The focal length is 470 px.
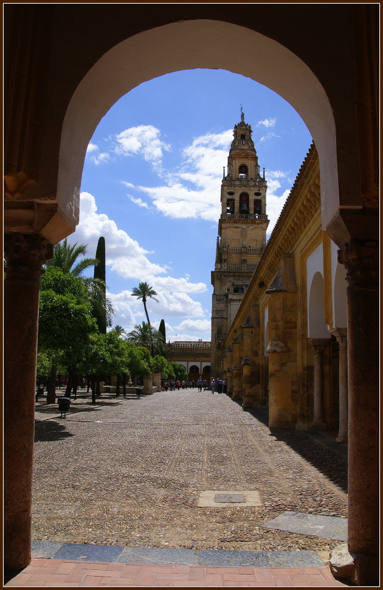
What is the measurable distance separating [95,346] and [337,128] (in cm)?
2186

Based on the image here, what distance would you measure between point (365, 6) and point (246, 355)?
66.7ft

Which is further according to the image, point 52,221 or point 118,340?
point 118,340

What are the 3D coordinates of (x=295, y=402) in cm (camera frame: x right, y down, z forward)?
(311, 324, 1395)

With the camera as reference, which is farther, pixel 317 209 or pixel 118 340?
pixel 118 340

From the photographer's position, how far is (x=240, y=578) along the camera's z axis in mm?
3510

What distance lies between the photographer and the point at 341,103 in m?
4.02

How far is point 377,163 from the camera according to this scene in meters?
3.89

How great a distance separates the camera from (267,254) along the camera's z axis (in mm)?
18281

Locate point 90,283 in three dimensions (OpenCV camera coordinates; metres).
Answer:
(-5.90, -0.70, 27.28)

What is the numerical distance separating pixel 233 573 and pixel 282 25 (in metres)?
4.58

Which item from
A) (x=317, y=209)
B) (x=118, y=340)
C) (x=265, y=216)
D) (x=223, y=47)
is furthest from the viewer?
(x=265, y=216)

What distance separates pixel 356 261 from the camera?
3.92 meters

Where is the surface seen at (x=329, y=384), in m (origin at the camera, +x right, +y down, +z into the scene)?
(3.92, 2.54, 13.19)

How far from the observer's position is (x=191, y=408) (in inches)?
919

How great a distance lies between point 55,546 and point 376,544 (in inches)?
107

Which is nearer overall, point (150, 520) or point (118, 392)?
point (150, 520)

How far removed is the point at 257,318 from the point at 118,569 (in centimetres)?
2127

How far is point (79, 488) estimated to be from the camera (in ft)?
21.5

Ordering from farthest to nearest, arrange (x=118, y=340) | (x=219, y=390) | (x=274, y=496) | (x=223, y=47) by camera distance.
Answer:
(x=219, y=390) → (x=118, y=340) → (x=274, y=496) → (x=223, y=47)

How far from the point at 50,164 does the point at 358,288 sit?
2768 mm

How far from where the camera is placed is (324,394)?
43.4 ft

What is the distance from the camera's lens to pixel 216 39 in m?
4.36
